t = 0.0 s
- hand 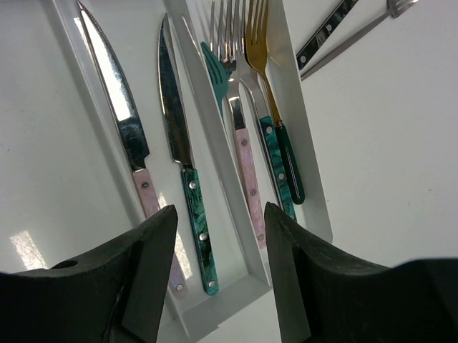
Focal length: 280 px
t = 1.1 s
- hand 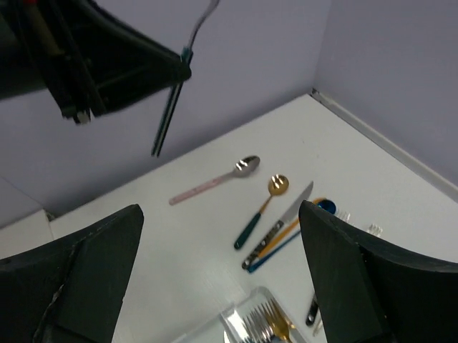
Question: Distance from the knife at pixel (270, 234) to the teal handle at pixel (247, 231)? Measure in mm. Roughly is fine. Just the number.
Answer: 42

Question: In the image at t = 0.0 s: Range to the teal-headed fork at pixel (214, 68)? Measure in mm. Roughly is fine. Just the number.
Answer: 226

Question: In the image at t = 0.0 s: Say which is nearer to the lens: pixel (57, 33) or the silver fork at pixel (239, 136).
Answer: pixel (57, 33)

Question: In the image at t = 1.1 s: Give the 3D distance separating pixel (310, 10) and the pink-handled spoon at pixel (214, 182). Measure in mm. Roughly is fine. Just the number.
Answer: 437

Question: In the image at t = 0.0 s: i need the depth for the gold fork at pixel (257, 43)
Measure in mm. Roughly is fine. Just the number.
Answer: 249

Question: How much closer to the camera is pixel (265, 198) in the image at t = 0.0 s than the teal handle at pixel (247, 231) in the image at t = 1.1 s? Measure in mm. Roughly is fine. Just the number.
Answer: 247

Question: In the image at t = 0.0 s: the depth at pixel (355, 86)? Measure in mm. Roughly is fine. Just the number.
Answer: 316

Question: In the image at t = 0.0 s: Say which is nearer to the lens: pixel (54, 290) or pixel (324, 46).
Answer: pixel (54, 290)

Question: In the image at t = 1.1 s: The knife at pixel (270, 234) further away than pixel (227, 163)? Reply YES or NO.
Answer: NO.

